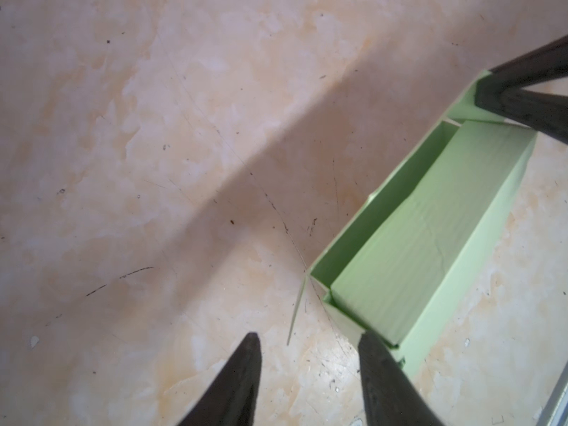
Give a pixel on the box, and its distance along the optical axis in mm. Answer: (425, 236), 117 mm
